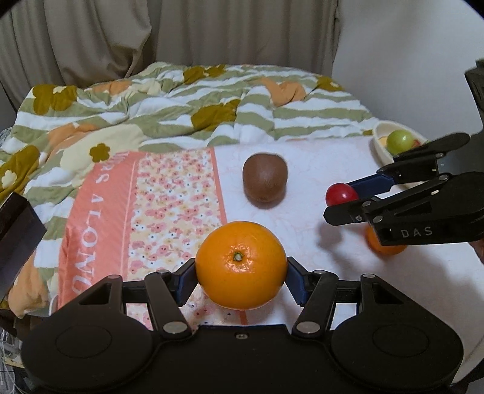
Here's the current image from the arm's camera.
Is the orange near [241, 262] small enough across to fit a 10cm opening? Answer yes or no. yes
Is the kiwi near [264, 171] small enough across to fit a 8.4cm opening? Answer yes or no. yes
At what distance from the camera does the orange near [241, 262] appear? 119mm, roughly.
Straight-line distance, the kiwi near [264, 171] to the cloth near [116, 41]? My estimate is 1184mm.
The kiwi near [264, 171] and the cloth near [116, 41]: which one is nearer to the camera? The kiwi is in front.
